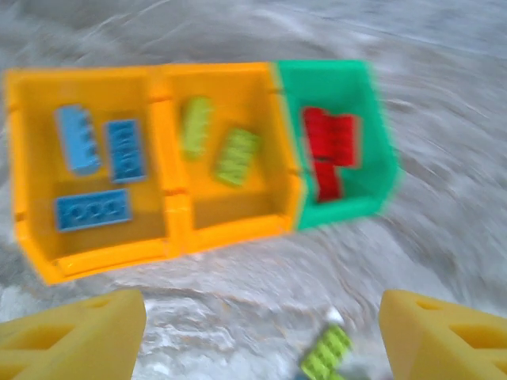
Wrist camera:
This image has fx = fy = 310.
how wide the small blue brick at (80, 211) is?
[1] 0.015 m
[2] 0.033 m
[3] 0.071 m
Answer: 2
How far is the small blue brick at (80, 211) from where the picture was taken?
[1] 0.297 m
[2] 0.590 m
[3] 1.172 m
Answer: 1
